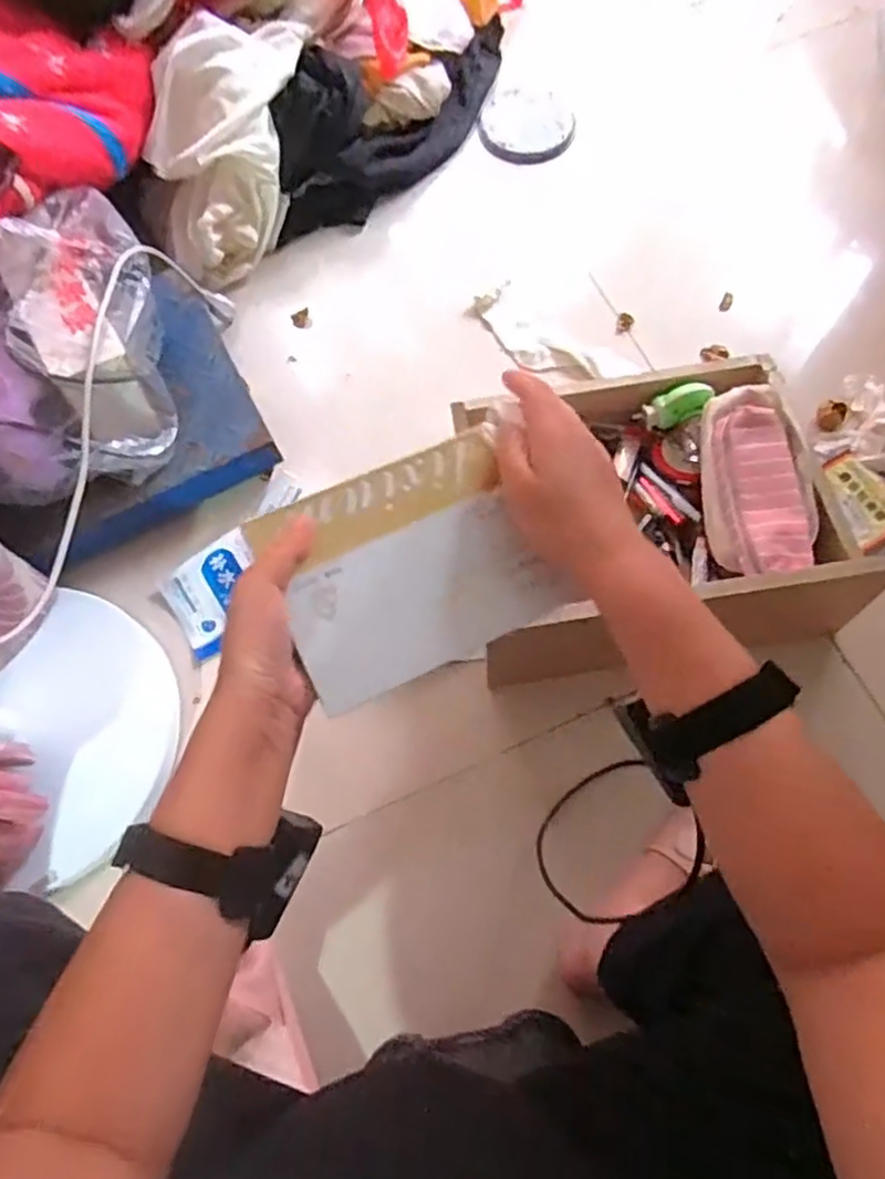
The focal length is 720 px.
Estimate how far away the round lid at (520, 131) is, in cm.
107.2
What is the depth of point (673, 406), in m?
0.820
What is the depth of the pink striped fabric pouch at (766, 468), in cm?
75.0
